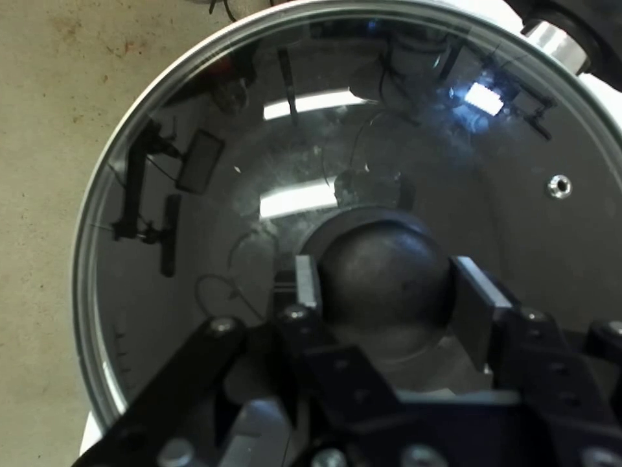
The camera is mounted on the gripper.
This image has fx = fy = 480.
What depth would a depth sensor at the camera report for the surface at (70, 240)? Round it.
104 centimetres.

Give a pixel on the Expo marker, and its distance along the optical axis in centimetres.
I can't spot any Expo marker.

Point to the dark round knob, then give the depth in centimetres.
(382, 272), 16 centimetres

